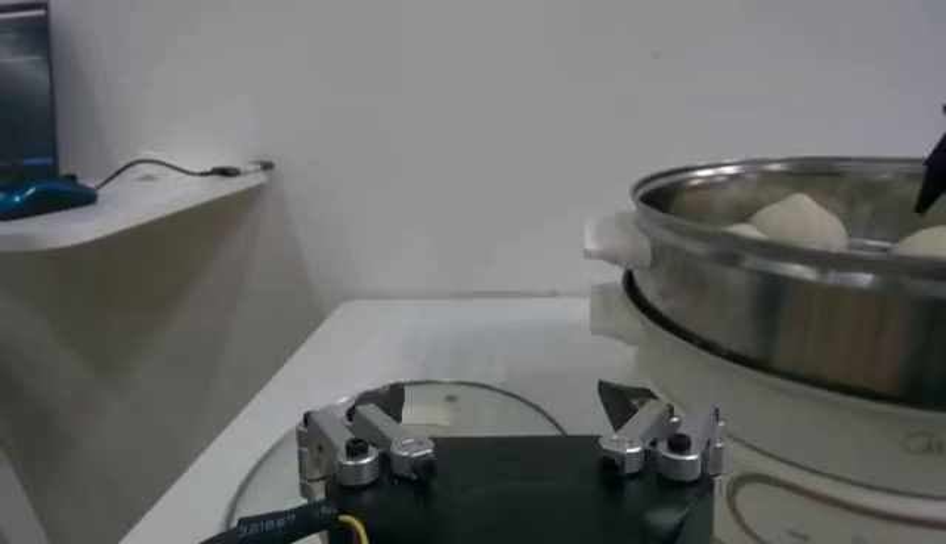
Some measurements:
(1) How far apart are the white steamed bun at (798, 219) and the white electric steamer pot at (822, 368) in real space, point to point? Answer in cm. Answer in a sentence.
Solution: The distance from the white steamed bun at (798, 219) to the white electric steamer pot at (822, 368) is 19.2 cm.
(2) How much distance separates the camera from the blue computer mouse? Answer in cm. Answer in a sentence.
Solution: The estimated depth of the blue computer mouse from the camera is 47.9 cm.
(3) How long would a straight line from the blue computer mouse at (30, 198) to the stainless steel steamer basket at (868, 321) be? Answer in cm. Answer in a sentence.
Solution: Measured point to point, the blue computer mouse at (30, 198) and the stainless steel steamer basket at (868, 321) are 68.4 cm apart.
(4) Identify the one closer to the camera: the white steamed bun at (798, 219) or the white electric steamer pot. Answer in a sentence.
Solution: Between the white steamed bun at (798, 219) and the white electric steamer pot, the one that comes first in depth is the white electric steamer pot.
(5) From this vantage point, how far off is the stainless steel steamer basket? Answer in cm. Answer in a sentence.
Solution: The stainless steel steamer basket has a depth from the camera of 22.1 cm.
